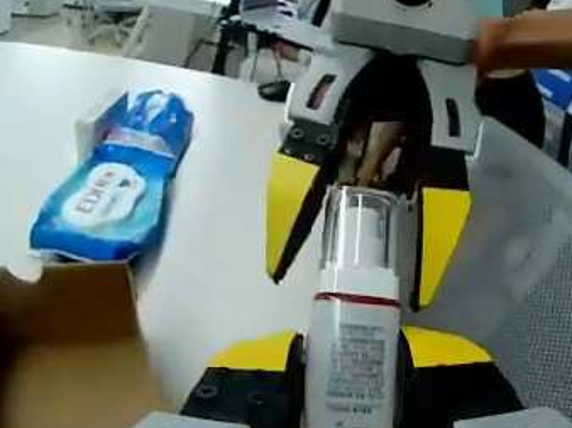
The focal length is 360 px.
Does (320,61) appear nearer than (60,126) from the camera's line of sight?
Yes

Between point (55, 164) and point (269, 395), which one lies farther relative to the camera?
point (55, 164)

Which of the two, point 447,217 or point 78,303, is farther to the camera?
point 78,303

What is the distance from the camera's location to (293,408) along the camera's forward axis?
0.082 meters

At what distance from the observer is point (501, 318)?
0.257 metres

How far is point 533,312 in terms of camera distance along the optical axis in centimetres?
23.3

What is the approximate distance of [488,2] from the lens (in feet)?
0.442

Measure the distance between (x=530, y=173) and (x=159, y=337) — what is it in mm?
353

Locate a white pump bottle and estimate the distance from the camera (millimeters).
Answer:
(349,398), 91 millimeters

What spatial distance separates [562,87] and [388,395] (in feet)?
5.898

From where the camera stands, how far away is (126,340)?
25.4 cm

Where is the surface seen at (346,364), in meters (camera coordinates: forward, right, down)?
(0.096, 0.016, 0.044)

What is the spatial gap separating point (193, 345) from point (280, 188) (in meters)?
0.195

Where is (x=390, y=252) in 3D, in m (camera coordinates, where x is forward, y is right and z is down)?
(0.119, 0.035, 0.014)

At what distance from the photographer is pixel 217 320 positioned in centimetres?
30.0

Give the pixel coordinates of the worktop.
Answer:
(0, 109)

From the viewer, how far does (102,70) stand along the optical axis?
64.9cm

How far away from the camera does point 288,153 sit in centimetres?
14.5

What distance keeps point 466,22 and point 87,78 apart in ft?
2.276
